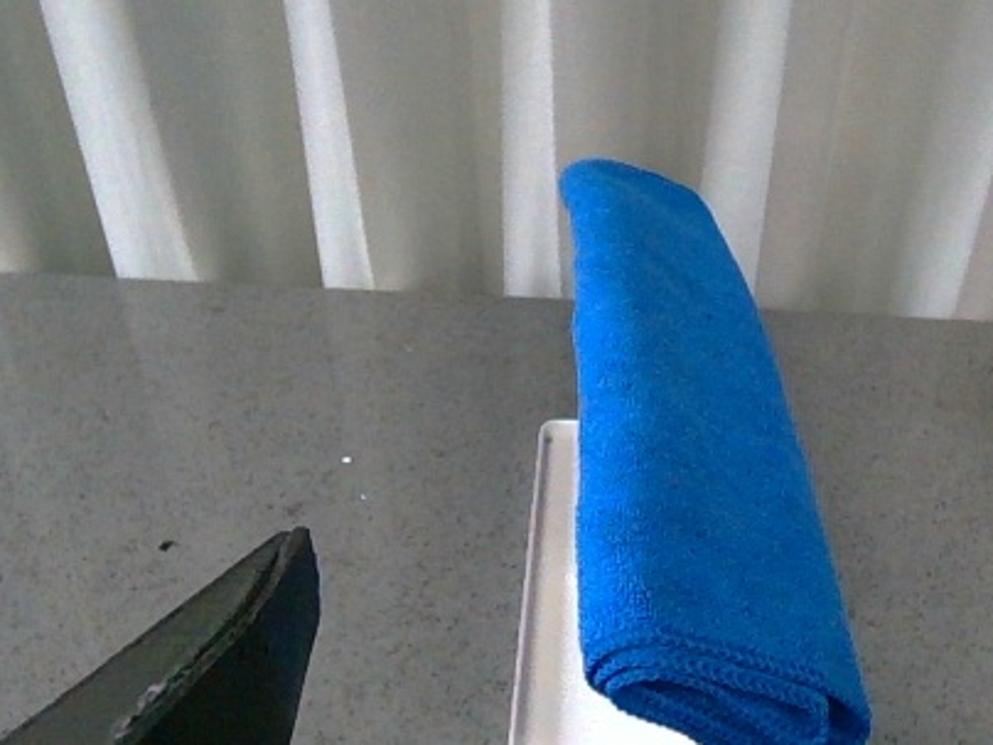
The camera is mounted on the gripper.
Only counting the approach direction, the towel near (691,448) is forward of the fingertip plane by 8.9 inches.
The distance from the fingertips to the white tray near (569,719) is 13.2 inches.
